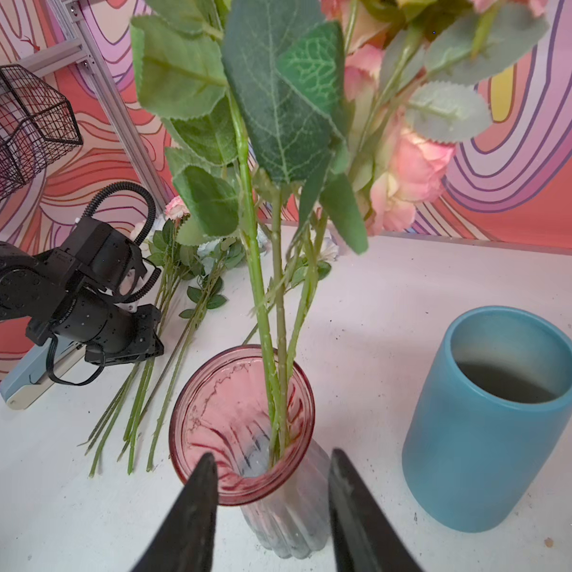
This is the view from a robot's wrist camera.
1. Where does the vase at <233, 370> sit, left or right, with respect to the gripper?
Left
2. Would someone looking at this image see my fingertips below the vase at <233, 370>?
Yes
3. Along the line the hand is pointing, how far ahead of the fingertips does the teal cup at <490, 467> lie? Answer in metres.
0.082m
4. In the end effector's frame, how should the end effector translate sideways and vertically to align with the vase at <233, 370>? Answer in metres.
Left: 0.031m, then down: 0.084m
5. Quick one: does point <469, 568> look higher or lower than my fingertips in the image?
Lower
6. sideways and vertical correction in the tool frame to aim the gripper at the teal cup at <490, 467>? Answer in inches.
Right: 5.9in, then down: 4.4in
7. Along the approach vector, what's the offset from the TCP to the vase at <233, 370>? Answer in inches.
5.4in
